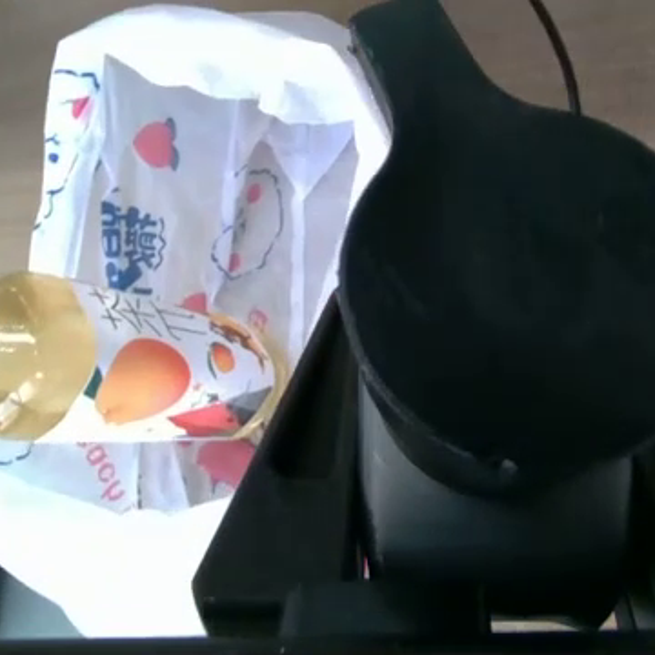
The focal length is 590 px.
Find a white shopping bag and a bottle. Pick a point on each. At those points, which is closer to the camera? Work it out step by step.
White shopping bag: at (219, 142), depth ≈ 37.1 cm
Bottle: at (73, 362), depth ≈ 23.1 cm
Depths: 23.1 < 37.1
Closer: bottle
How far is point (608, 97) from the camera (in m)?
0.286
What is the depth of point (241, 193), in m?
0.378
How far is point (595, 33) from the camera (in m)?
0.296
